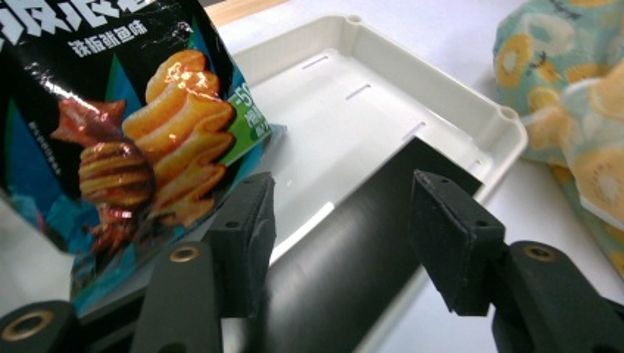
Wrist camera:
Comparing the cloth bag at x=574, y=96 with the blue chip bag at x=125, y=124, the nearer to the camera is the blue chip bag.
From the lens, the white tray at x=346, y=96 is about 29 centimeters away.
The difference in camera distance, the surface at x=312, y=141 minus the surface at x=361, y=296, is 12 centimeters.
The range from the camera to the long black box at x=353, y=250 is 14 centimeters.
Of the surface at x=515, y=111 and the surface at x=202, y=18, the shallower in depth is the surface at x=202, y=18.
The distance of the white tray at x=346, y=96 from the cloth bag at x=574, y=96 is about 16 centimeters.
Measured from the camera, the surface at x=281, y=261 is 14 centimeters away.
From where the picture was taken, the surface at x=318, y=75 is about 30 centimeters away.
